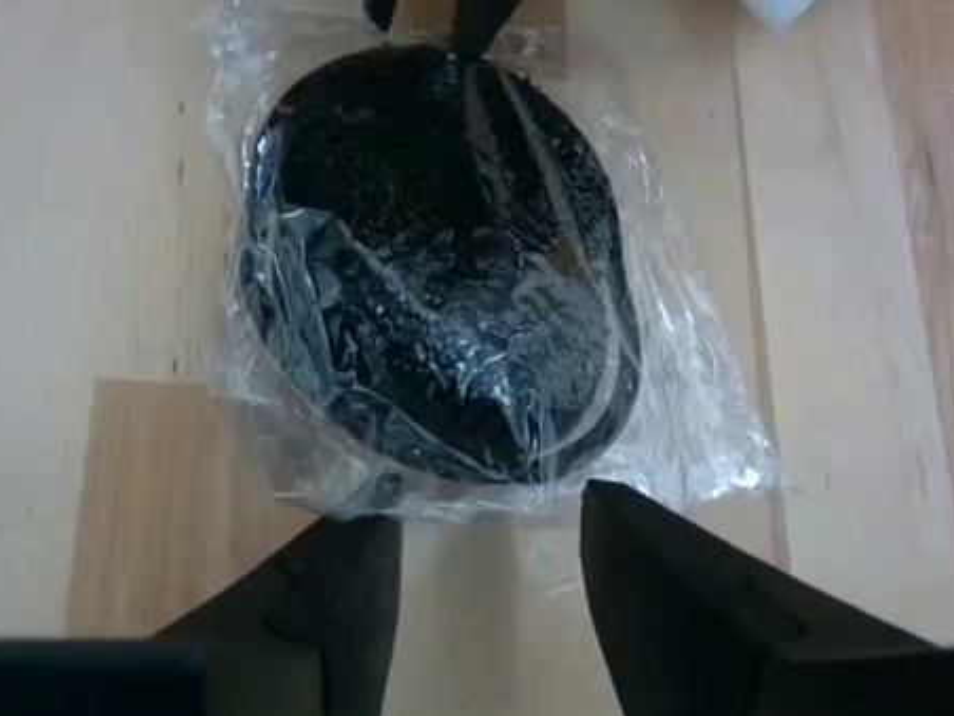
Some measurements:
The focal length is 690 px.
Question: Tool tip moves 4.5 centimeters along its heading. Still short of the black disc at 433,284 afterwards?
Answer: nope

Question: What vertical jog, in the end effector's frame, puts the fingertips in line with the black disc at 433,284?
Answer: up: 3.0 centimeters

